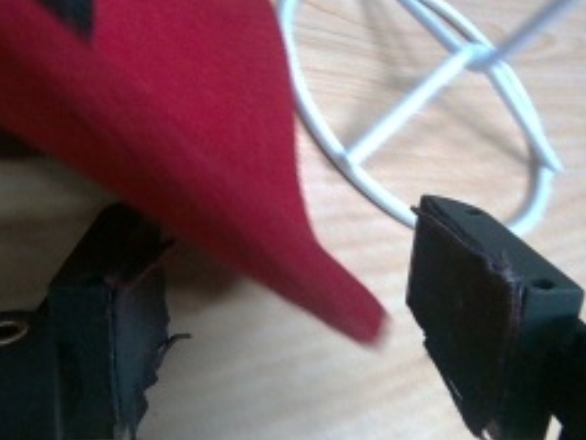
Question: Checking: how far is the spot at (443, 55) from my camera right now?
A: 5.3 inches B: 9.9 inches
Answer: B

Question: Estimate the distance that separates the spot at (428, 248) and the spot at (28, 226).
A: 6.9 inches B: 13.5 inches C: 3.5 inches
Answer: C

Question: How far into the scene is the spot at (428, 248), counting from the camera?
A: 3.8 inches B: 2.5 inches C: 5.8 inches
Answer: A

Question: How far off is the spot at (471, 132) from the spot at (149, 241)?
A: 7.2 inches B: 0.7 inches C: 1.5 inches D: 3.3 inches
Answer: A

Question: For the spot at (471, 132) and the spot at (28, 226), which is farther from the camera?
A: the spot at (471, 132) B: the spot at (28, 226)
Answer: A

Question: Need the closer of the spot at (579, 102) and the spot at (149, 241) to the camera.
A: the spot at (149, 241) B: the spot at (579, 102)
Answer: A

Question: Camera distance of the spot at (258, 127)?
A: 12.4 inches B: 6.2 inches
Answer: B

